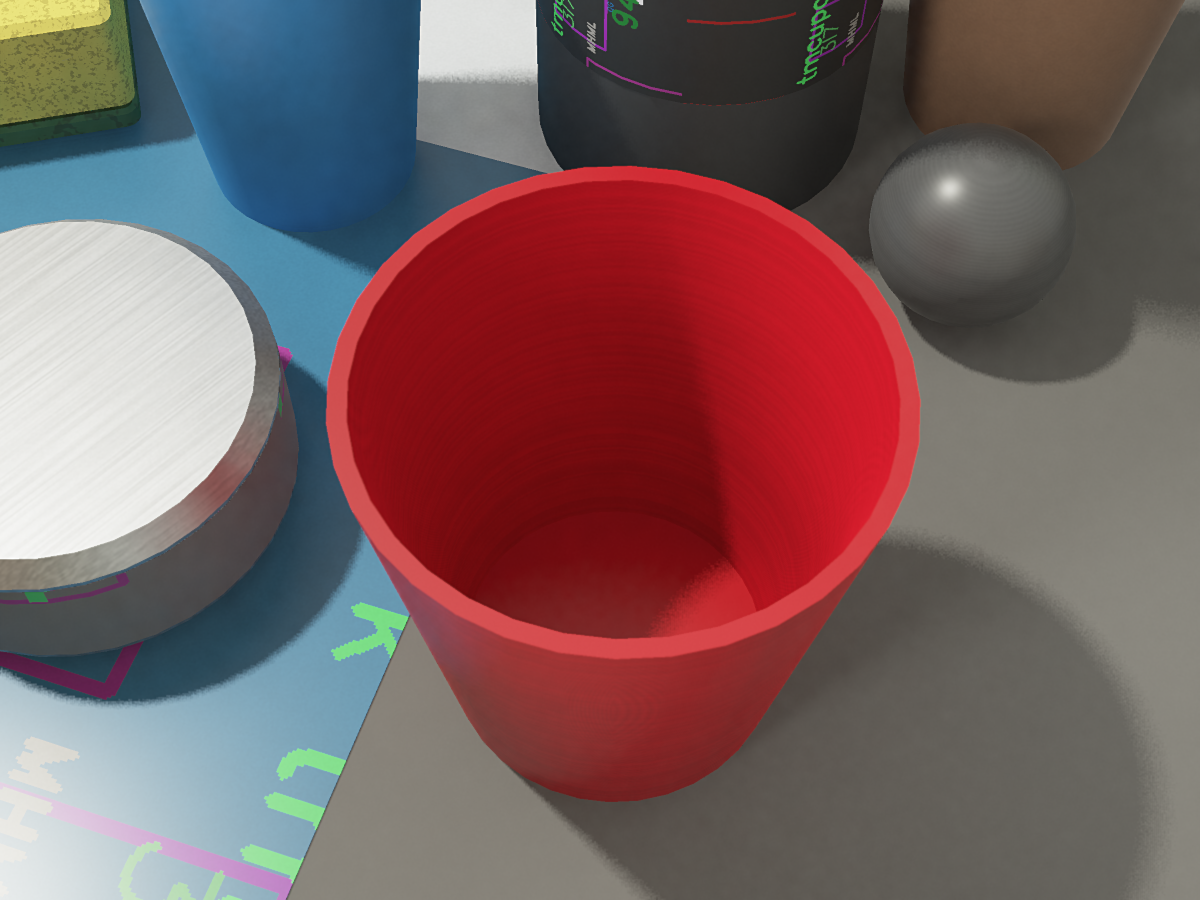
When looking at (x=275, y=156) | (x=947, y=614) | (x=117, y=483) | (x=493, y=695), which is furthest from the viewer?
(x=275, y=156)

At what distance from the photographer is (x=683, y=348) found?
314mm

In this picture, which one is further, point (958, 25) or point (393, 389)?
point (958, 25)

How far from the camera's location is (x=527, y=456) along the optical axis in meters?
0.33

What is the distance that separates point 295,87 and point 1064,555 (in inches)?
7.08

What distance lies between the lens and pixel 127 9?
42.7cm

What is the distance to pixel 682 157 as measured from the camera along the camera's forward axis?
1.233ft

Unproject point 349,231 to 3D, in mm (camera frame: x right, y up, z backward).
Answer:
(-56, 49, -394)

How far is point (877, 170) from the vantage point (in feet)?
1.33

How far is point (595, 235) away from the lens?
296 millimetres

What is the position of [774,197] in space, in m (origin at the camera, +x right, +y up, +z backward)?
(0.039, 0.056, -0.391)

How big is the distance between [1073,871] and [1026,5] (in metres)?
0.17

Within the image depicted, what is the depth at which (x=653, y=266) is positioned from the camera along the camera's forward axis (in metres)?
0.30

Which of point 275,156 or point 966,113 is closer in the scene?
point 275,156

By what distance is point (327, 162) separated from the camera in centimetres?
37.2

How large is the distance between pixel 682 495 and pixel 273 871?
0.10 metres

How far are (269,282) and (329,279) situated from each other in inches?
0.52
